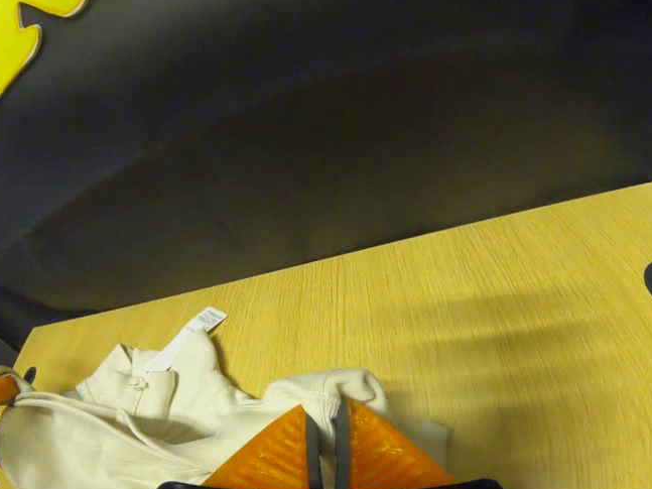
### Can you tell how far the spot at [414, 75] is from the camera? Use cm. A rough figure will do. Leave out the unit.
19

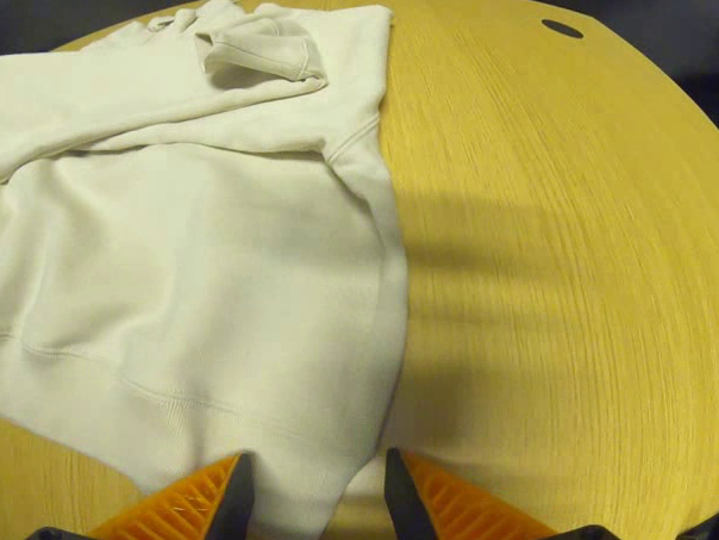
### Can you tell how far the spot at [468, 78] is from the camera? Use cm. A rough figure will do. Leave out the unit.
26

